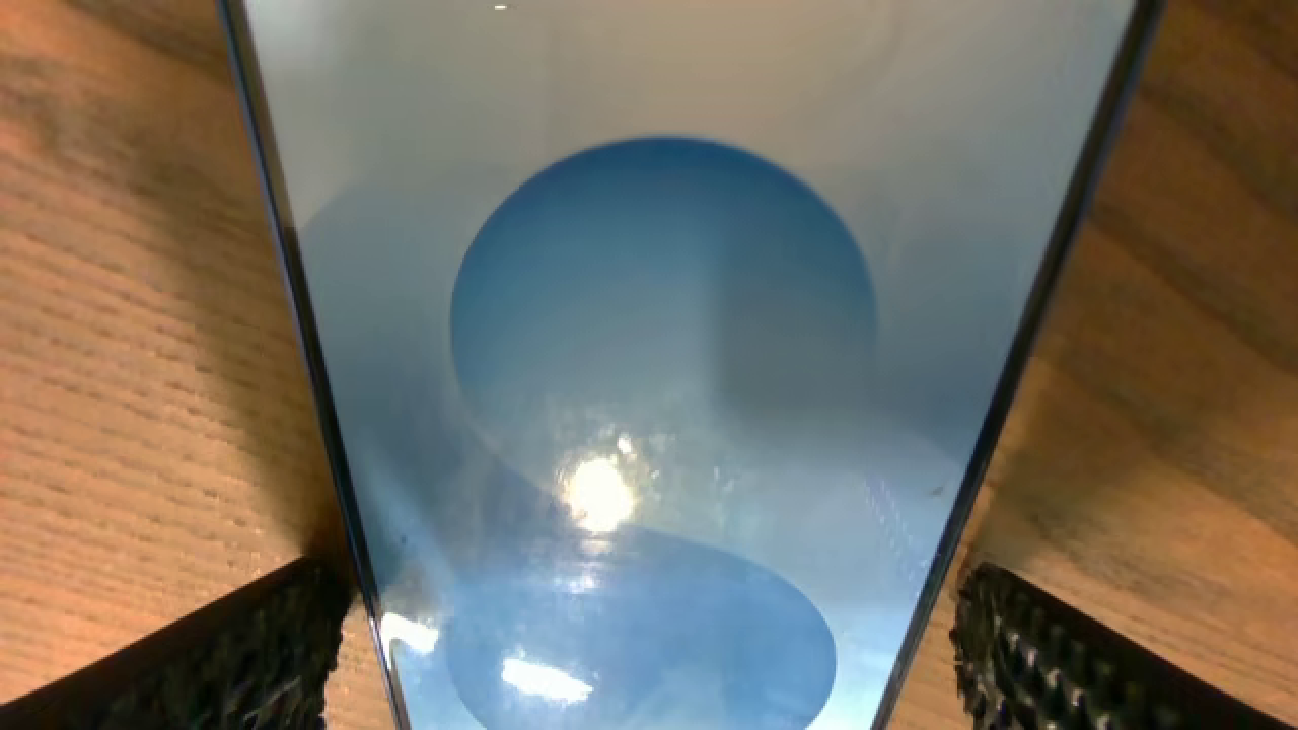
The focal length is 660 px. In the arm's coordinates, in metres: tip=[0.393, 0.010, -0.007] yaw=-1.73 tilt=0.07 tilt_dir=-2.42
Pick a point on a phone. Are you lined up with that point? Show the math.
Phone: at (678, 224)
Where the gripper would land: (647, 599)
Error right in the picture ≈ 0.003 m
Error up in the picture ≈ 0.055 m
Picture right, in the arm's axes = (cos(yaw), sin(yaw)) = (cos(-1.73), sin(-1.73)) = (-0.159, -0.987)
Picture up, in the arm's axes = (-sin(yaw), cos(yaw)) = (0.987, -0.159)
Move = error right × picture right + error up × picture up = 0.003 × (-0.159, -0.987) + 0.055 × (0.987, -0.159) = (0.054, -0.012) m
New position = tip + move = (0.393, 0.010) + (0.054, -0.012) = (0.447, -0.002) m
Length of the move = √(0.054² + (-0.012)²) = 0.055 m
Lined up (within 0.02 m)? 0.055 ≥ 0.02, so no
